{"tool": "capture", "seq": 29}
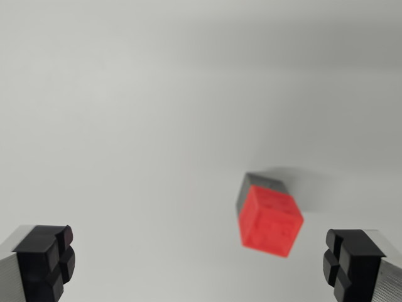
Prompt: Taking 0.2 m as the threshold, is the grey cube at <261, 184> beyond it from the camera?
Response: Yes.

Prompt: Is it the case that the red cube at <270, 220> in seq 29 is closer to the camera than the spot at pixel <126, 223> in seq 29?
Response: Yes.

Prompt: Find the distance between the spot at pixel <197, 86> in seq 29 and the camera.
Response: Approximately 0.413 m.

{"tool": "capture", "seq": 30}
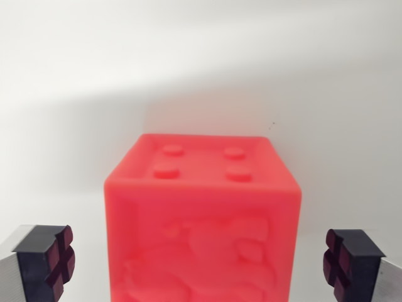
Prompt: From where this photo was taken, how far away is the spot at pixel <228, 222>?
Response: Approximately 0.092 m.

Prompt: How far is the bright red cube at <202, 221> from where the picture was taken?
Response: Approximately 0.092 m.

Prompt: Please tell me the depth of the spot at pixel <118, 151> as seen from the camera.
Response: Approximately 0.137 m.

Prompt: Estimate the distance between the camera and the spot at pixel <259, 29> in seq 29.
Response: Approximately 0.390 m.

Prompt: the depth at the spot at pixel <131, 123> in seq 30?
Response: Approximately 0.134 m.

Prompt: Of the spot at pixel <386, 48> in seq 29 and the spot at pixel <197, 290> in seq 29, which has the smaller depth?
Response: The spot at pixel <386, 48> in seq 29.

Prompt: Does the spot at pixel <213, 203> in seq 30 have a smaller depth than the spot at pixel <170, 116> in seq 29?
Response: Yes.

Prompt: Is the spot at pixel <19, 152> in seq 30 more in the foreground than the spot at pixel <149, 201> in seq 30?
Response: No.

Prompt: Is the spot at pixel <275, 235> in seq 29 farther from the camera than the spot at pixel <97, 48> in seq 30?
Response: Yes.

